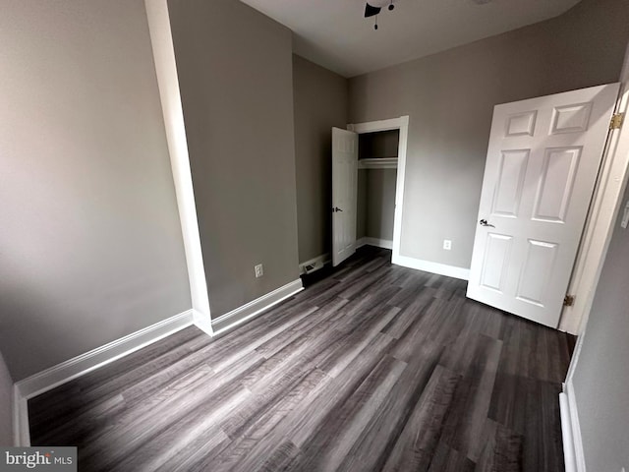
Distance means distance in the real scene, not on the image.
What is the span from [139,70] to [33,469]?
235 centimetres

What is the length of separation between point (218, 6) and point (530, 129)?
9.00 ft

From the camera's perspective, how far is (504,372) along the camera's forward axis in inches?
68.3

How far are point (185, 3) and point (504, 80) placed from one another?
119 inches

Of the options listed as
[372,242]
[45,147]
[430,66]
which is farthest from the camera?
[372,242]

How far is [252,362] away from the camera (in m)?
1.88

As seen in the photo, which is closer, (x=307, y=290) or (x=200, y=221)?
(x=200, y=221)

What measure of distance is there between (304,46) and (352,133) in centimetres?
127

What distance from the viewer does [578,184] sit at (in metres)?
1.93

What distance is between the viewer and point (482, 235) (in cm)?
254

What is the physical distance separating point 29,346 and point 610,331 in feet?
10.4

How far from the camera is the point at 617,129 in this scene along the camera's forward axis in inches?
69.6

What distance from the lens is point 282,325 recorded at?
2311 mm

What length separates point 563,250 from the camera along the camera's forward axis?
2055 millimetres

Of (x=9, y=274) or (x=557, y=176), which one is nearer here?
(x=9, y=274)

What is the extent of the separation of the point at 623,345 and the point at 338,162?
301 centimetres

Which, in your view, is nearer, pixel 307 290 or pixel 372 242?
pixel 307 290

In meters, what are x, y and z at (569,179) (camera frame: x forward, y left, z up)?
(1.97, -2.07, 0.46)

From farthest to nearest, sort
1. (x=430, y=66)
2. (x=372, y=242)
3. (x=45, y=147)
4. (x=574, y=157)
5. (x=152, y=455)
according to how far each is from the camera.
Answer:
(x=372, y=242) > (x=430, y=66) > (x=574, y=157) > (x=45, y=147) > (x=152, y=455)

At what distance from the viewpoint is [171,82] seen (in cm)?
177

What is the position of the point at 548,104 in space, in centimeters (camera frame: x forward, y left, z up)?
(199, -192, 107)

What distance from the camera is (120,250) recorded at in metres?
1.85

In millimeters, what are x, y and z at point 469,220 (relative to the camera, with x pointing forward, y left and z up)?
(3023, -1925, 189)
